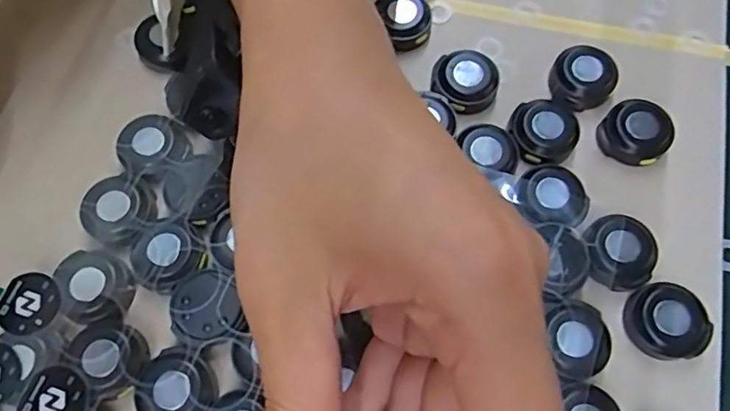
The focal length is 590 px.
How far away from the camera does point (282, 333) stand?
0.132 meters

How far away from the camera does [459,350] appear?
0.112 metres

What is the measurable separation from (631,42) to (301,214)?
0.234m

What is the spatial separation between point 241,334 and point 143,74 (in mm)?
140

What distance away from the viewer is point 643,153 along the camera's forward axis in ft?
0.848

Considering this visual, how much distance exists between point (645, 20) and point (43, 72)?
0.307m

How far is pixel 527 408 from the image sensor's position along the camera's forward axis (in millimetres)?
107

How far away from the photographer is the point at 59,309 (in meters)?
0.231

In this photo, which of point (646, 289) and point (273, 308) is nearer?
point (273, 308)

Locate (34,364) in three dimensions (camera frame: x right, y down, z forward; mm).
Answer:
(-125, 60, 222)

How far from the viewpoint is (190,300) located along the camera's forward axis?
0.233 metres

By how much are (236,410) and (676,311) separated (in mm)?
173

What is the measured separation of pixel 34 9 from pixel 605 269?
31.0cm

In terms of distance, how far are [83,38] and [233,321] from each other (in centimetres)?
17.8

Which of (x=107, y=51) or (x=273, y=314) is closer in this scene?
(x=273, y=314)

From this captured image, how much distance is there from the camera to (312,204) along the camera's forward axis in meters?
0.126

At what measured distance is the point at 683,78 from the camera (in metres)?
0.283

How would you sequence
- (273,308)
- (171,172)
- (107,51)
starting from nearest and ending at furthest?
(273,308) < (171,172) < (107,51)

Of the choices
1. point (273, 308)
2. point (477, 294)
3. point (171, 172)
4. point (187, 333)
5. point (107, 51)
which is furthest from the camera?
point (107, 51)

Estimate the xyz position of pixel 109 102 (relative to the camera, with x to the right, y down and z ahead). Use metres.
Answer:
(-0.124, -0.050, 0.286)

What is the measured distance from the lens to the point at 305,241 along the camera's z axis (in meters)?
0.127

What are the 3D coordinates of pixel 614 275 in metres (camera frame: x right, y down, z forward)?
(0.102, 0.029, 0.240)

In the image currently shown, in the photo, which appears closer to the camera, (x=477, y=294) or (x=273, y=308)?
(x=477, y=294)
